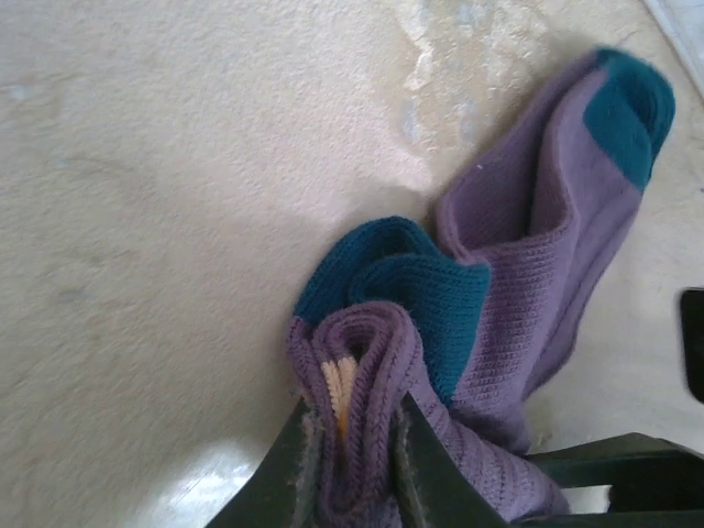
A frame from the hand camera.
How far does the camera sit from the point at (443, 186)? 0.127m
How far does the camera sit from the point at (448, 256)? 0.113m
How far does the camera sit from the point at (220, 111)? 0.089m
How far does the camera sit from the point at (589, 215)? 0.148m
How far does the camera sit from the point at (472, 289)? 0.104m
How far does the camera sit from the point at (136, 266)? 0.083m
